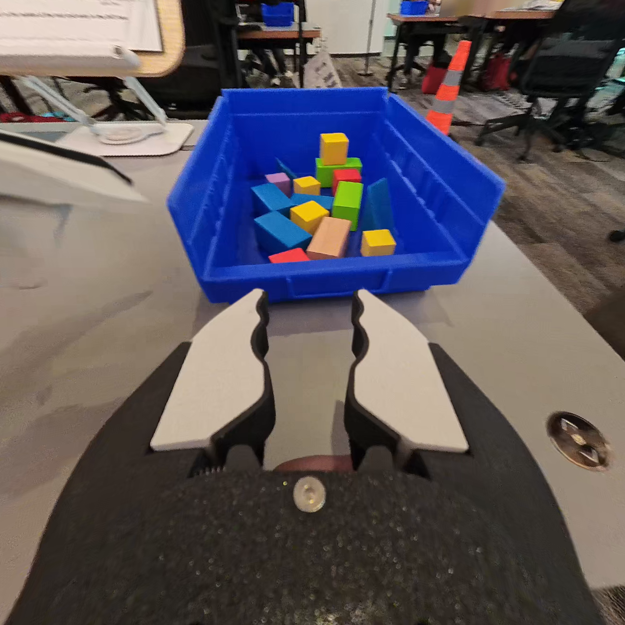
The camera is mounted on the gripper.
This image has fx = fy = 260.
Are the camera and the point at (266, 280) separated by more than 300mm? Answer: Nope
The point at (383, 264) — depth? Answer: 197mm
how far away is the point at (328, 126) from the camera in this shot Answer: 367mm
